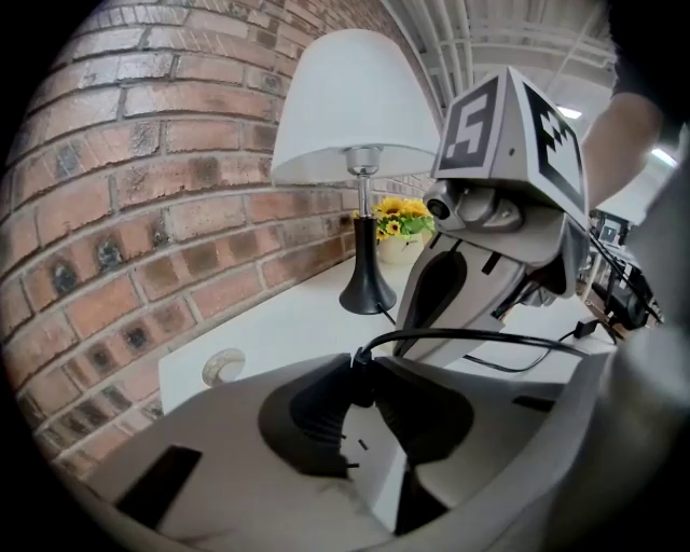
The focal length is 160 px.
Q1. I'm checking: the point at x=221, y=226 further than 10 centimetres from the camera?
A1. Yes

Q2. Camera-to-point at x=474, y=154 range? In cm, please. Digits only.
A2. 8.2

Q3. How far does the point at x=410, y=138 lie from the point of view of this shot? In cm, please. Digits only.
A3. 10.1

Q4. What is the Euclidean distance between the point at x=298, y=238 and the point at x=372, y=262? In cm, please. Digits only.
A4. 17.3

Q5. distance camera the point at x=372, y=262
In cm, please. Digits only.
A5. 24.1

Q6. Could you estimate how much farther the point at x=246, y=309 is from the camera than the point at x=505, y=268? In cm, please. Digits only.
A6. 17.0

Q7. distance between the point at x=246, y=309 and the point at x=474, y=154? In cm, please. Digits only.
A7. 35.1

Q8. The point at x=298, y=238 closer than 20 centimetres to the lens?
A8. No

